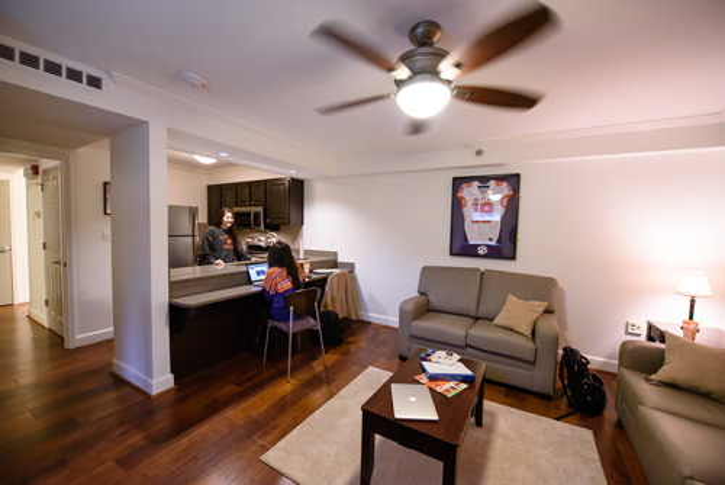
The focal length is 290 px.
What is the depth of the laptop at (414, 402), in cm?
159.8
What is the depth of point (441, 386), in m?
1.798
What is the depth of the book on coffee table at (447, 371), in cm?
188.7
